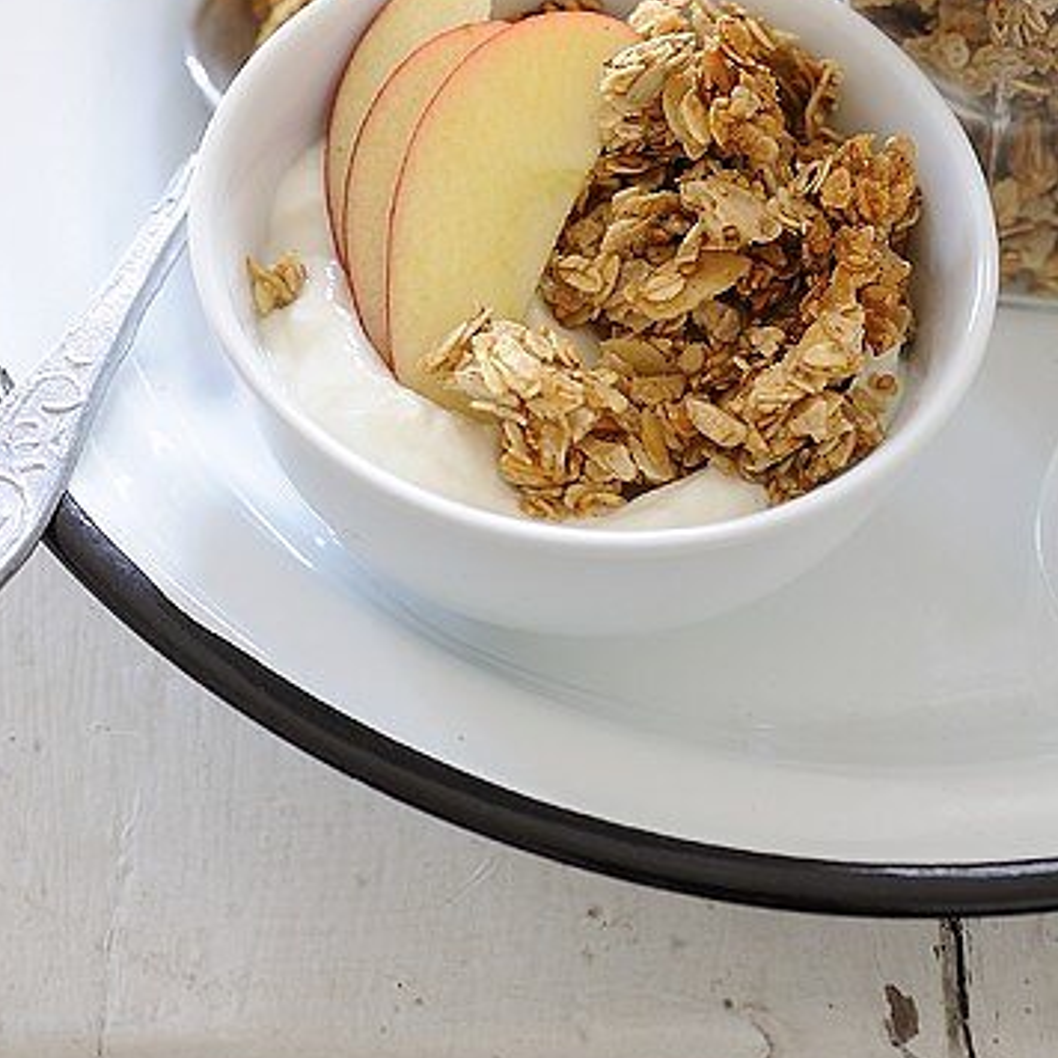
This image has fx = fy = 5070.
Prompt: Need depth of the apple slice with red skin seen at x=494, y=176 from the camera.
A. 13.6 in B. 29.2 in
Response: B

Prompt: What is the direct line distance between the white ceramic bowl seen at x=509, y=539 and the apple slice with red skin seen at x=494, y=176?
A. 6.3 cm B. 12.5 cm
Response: A

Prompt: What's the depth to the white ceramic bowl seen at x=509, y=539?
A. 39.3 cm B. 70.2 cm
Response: B

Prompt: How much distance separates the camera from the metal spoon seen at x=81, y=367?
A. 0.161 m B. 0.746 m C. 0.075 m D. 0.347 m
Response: B

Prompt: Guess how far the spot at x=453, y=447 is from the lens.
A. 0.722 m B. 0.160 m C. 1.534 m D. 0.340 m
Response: A

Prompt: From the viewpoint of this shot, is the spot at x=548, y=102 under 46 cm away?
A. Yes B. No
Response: B

